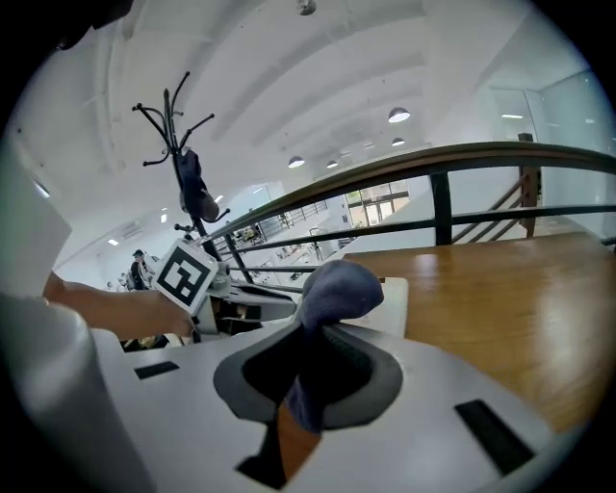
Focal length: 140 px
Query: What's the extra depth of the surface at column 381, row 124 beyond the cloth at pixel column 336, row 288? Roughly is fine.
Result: 432 centimetres
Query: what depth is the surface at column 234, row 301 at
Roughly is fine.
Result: 16 centimetres
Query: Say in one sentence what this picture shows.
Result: A fisheye view from a gripper shows a dark bluish fabric item at its jaws, with a wooden surface, a railing, a black coat rack and a square black-and-white marker in a bright white indoor space.
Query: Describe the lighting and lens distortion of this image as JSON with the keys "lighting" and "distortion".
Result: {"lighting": "bright indoor", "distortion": "strong fisheye"}
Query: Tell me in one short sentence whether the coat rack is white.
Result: No, the coat rack is black.
